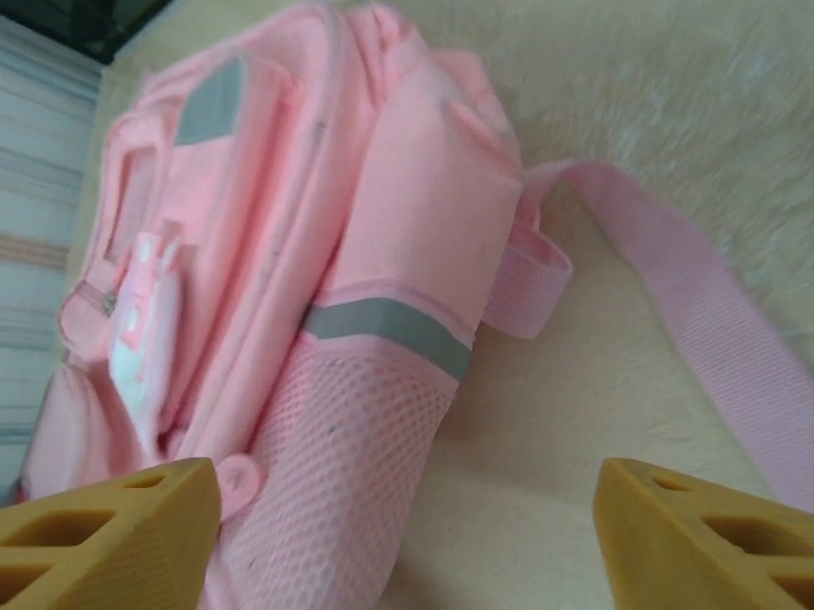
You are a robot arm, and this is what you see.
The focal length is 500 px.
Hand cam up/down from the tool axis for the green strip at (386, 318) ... Up.
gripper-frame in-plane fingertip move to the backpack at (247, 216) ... 6.2 centimeters left and 2.1 centimeters up.
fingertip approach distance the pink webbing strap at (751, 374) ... 5.5 centimeters.
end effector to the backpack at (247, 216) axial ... 11.2 centimeters.
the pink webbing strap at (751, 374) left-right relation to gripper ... Right.
